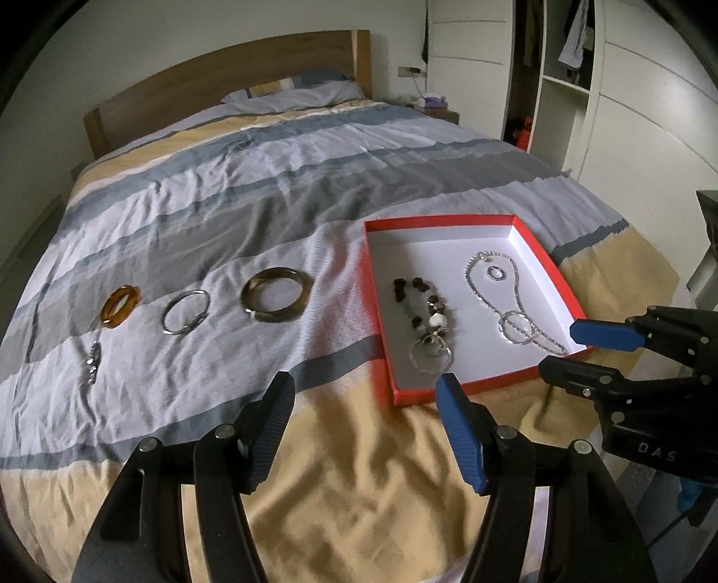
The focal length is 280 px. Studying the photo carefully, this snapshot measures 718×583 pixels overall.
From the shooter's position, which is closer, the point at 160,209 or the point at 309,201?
the point at 309,201

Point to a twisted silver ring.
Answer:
[432,354]

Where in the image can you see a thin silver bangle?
(185, 312)

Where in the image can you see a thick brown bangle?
[277,294]

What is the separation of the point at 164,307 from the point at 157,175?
757 mm

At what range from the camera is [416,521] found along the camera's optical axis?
0.142 meters

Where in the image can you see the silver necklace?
(503,292)

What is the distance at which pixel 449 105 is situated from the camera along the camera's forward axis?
1.479m

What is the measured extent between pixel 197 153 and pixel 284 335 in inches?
35.90

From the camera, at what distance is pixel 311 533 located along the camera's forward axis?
138 millimetres

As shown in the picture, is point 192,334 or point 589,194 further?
point 589,194

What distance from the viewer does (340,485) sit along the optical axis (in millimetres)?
164

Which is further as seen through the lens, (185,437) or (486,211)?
(486,211)

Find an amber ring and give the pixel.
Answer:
[120, 305]

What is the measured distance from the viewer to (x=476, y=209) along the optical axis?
0.382m

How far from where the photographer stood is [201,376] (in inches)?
8.67

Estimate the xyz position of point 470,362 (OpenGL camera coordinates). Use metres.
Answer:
(0.096, -0.051, -0.235)

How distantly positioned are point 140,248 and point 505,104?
5.700 ft

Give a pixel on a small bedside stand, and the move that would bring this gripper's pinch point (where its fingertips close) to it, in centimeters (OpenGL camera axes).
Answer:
[433,110], offset (45.0, 131.4, -131.2)

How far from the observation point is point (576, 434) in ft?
0.532

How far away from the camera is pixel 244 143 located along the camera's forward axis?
0.740m

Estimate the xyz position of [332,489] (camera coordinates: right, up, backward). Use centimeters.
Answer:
(-2.3, -12.8, -16.2)

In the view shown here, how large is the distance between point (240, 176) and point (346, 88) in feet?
3.653
